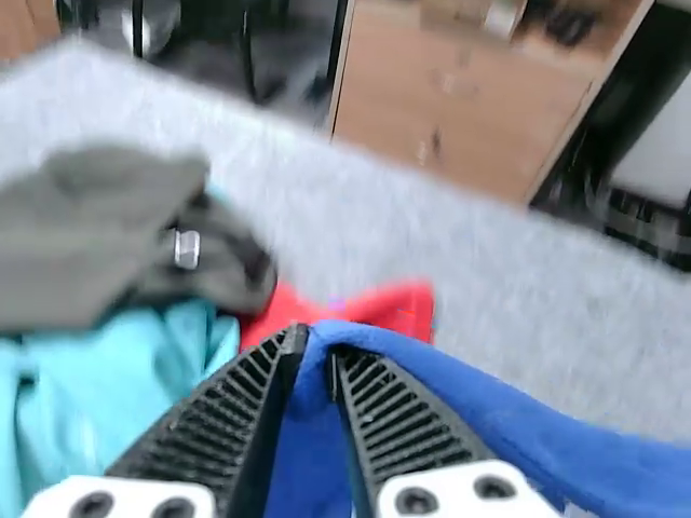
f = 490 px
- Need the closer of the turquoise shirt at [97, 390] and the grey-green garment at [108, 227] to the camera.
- The turquoise shirt.
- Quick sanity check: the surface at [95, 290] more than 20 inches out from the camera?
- No.
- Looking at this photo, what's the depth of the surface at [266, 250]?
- 12.7 inches.
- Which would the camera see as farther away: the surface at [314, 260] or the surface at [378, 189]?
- The surface at [378, 189].
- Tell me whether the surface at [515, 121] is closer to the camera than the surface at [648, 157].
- Yes.
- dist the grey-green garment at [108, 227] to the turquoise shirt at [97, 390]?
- 4.1 inches.
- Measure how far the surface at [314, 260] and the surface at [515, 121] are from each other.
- 32.2 inches.
